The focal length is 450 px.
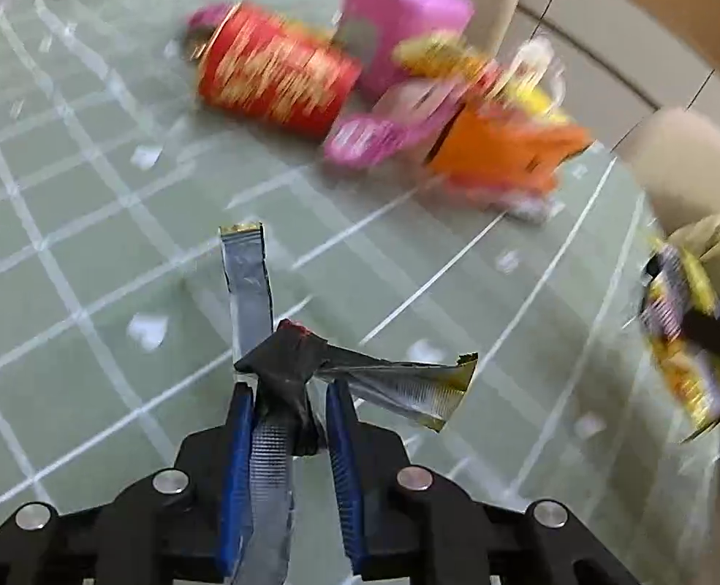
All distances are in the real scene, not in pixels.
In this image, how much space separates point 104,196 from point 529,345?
0.772 feet

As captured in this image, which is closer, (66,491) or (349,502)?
(349,502)

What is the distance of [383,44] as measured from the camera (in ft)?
0.95

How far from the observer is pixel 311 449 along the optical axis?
115 mm

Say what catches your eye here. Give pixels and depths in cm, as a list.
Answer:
- crumpled silver-grey foil sachet wrapper (266,467): 10.1 cm

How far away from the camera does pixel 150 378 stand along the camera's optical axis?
0.508 feet

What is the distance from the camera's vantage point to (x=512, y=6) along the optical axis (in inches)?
30.65

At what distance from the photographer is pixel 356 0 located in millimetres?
283

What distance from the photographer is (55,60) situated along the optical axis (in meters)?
0.24

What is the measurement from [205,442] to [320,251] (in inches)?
5.63

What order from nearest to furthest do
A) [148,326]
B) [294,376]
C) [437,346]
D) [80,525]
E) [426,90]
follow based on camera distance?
[80,525], [294,376], [148,326], [437,346], [426,90]

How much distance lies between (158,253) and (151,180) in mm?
49

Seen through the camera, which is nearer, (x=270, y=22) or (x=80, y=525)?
(x=80, y=525)

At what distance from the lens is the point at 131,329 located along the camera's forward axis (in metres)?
0.16

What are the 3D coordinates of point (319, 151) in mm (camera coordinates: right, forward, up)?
(-23, 264, 86)

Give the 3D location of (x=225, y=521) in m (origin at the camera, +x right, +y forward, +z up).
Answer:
(-0.021, 0.067, -0.039)

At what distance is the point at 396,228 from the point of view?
0.25 meters

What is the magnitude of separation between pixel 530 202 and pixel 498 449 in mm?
173
